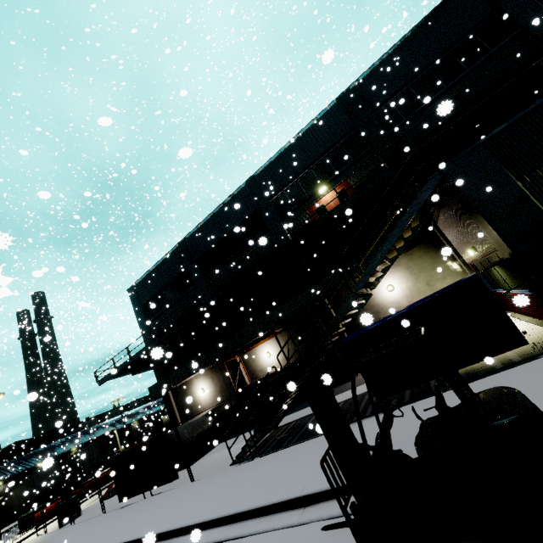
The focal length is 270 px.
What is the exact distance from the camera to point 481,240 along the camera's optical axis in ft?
29.5

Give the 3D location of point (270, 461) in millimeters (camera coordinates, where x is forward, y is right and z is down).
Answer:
(8141, -38, 5711)

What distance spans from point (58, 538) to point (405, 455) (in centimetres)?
1761

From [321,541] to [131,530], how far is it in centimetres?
776

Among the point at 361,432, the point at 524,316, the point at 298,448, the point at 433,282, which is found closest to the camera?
the point at 361,432

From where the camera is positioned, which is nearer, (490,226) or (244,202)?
(490,226)

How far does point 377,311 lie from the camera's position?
15.5m

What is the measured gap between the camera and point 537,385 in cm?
491

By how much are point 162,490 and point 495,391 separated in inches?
564

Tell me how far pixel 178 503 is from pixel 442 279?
14.8 meters

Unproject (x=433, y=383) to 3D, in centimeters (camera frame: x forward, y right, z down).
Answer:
(815, 485, 335)

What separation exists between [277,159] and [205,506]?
18.7 meters

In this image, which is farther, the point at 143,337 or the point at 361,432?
the point at 143,337

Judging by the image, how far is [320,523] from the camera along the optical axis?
185 inches

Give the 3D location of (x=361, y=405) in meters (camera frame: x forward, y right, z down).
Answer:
(9.53, 3.14, 4.72)

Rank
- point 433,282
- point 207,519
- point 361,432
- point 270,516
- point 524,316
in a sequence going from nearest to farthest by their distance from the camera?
point 361,432 < point 270,516 < point 207,519 < point 524,316 < point 433,282

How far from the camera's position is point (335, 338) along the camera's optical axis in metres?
11.1

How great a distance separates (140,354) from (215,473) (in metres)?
13.2

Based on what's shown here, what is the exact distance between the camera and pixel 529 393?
4.80 meters

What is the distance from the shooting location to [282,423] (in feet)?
42.9

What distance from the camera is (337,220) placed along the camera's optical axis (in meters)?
15.2

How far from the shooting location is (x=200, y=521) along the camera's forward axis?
6.53 meters

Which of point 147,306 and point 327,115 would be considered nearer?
point 327,115
